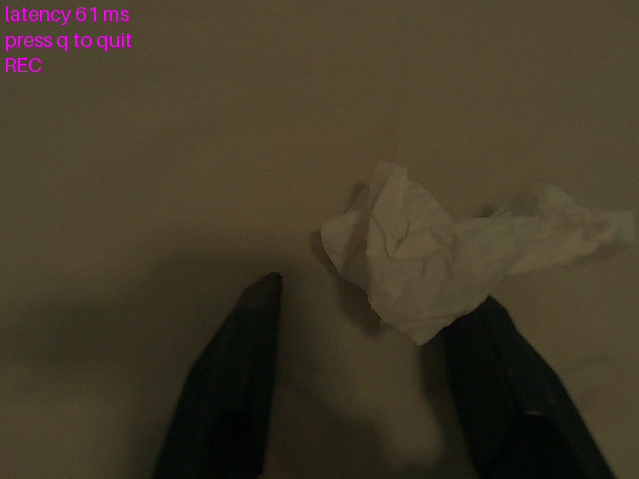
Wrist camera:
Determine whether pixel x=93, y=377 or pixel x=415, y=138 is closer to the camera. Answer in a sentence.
I'd say pixel x=93, y=377.
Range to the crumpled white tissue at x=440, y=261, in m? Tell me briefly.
0.083 metres or so.
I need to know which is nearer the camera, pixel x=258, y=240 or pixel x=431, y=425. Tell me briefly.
Pixel x=431, y=425, it seems.
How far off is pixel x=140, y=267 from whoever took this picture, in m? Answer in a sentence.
It's 0.105 metres away.
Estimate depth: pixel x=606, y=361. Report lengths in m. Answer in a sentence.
I'd estimate 0.096 metres.
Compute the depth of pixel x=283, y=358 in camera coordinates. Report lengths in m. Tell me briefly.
Approximately 0.097 metres.
